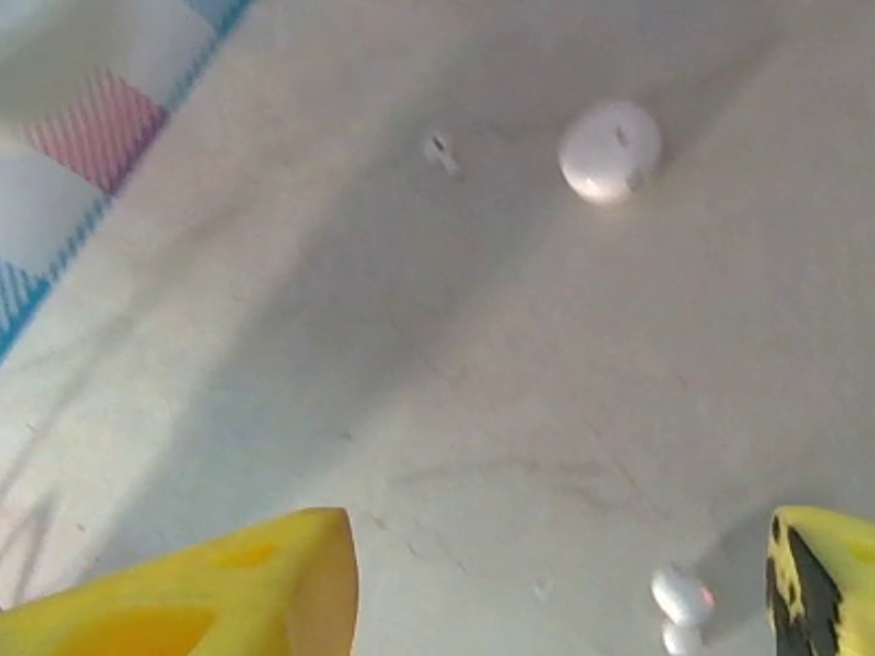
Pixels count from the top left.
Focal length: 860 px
Measured from the fingertips, the small round white disc @ (611,147) is 12 inches away.
